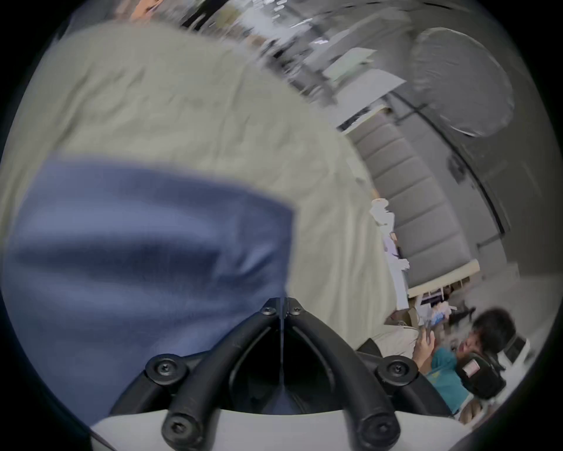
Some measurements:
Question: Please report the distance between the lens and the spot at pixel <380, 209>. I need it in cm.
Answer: 64 cm

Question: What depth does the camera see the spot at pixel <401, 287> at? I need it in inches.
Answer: 19 in

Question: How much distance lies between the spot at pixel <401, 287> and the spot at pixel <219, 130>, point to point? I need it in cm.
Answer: 69 cm

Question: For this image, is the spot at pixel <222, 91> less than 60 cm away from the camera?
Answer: Yep

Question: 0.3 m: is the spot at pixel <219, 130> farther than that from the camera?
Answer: Nope

